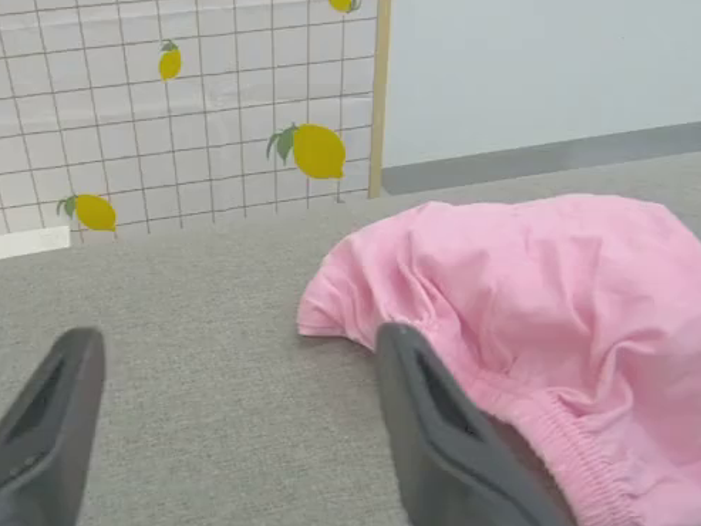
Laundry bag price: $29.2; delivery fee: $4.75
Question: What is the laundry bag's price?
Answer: The laundry bag's price is $29.2.

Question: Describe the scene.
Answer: A crumpled pink piece of fabric with a gathered, elastic-looking edge lies on a grey surface, with two dark gripper fingers in the foreground. Behind it is a white grid-patterned backdrop with yellow lemons, next to a plain pale panel.

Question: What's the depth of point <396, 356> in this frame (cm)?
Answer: 10.3 centimetres.

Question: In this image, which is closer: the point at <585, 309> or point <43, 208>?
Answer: The point at <585, 309>.

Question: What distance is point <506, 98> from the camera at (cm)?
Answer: 135.0 centimetres.

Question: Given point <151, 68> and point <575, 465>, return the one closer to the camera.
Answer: Point <575, 465>.

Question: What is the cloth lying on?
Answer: A flat grey, fabric-like surface

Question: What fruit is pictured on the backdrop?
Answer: Yellow lemons with green leaves

